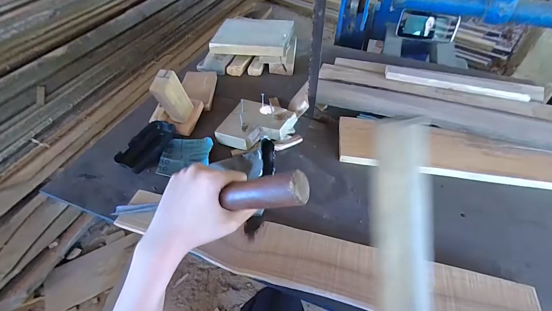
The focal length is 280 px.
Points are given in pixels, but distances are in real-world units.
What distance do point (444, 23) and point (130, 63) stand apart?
136.4cm

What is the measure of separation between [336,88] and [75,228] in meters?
1.119

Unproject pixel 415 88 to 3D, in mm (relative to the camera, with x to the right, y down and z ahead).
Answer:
(292, -139, 577)

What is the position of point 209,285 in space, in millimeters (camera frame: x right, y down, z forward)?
(-248, 483, 1029)

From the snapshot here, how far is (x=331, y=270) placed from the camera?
336 millimetres

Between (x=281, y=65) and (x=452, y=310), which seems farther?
(x=281, y=65)

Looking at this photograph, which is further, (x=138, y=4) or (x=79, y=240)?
(x=138, y=4)

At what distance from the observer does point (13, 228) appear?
3.352 feet

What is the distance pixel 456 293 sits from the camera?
0.322m

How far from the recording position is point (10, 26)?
3.388 feet

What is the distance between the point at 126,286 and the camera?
0.886 feet

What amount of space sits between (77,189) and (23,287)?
0.862 m

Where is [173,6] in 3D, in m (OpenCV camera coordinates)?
(-0.588, -0.856, 1.588)

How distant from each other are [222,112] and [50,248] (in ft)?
3.138

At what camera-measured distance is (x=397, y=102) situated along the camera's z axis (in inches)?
20.13

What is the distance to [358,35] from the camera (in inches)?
36.94

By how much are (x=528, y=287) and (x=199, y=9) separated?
208.4 cm

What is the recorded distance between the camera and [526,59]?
1016 millimetres

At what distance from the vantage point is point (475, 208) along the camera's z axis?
1.359 feet

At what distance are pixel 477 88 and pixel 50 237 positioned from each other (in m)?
1.402

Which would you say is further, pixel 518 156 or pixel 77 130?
pixel 77 130

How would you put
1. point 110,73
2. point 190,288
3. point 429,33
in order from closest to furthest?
point 429,33 < point 190,288 < point 110,73

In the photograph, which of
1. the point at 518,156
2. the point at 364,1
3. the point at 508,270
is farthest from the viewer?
the point at 364,1
